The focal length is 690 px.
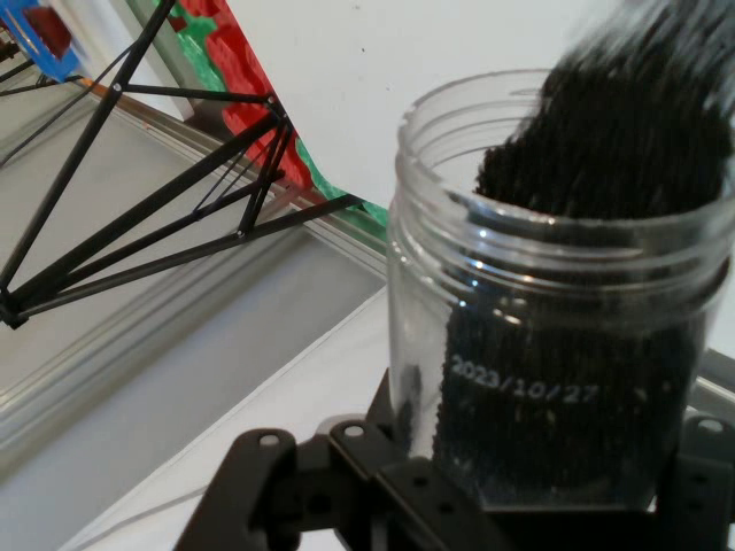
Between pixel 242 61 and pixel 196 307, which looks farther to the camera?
pixel 196 307

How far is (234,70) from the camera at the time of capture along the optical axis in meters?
1.017

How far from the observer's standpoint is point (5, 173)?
7.141ft

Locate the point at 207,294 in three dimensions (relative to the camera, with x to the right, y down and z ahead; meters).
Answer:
(-0.256, 0.030, 1.109)

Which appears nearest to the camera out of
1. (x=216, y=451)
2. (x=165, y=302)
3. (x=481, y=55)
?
(x=481, y=55)

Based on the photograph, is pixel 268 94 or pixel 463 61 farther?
pixel 268 94

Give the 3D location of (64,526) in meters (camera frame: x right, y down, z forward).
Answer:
(-0.372, 0.309, 0.862)

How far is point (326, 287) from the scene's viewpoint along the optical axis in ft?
3.385

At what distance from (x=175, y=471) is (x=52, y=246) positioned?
3.064 ft

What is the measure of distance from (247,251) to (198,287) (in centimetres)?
10.0

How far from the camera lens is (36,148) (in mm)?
2265

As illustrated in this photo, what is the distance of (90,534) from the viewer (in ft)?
2.734

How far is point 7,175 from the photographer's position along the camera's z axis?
84.90 inches

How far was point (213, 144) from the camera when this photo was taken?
1.494 metres

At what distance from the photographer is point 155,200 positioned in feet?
2.896

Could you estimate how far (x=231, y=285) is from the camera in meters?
1.119

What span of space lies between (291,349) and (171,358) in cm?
20.9

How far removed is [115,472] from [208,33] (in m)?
0.657

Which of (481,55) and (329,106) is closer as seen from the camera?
(481,55)

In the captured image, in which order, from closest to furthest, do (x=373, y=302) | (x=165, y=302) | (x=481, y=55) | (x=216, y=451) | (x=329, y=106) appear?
1. (x=481, y=55)
2. (x=329, y=106)
3. (x=216, y=451)
4. (x=373, y=302)
5. (x=165, y=302)

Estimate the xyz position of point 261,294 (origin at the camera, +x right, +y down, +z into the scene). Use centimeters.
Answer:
(-16.6, 2.9, 108.1)

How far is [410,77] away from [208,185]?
92.6cm

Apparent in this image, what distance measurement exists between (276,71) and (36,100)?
7.352ft
